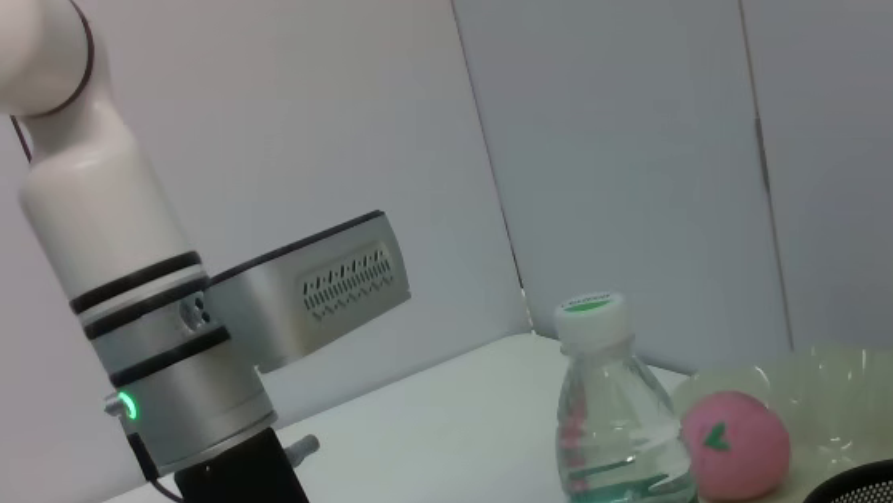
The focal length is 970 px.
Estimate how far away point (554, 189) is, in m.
0.87
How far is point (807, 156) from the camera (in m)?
0.59
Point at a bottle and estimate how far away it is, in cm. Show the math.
Pixel: (621, 454)
Opposite edges: (567, 499), (688, 472)
Span in the image = sqrt((688 - 567)**2 + (499 - 472)**2) = 124 px
Physical span ~ 5.6 cm
Distance from the camera = focal length * physical span / span in the image = 970 * 5.6 / 124 = 43.8 cm
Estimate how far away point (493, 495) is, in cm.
67.9
